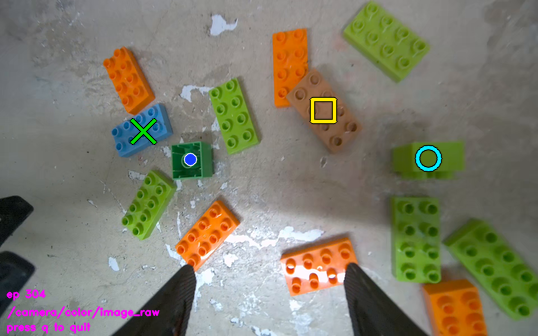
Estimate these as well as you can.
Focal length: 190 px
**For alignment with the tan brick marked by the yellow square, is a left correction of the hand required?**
no

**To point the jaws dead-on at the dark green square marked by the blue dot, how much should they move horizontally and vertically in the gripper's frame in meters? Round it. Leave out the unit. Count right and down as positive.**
(-0.08, -0.01)

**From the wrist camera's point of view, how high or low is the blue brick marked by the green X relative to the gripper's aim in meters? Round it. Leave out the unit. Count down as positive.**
-0.03

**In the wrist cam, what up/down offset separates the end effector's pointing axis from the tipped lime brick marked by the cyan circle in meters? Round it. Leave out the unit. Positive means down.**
-0.03

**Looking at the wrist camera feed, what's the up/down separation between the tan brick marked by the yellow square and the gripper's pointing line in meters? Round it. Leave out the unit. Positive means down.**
-0.06

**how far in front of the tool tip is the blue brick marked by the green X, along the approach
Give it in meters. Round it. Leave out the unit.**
0.13

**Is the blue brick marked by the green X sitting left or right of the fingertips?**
left

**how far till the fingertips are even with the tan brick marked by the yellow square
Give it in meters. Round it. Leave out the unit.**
0.10

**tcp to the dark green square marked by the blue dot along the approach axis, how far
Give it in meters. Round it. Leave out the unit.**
0.11

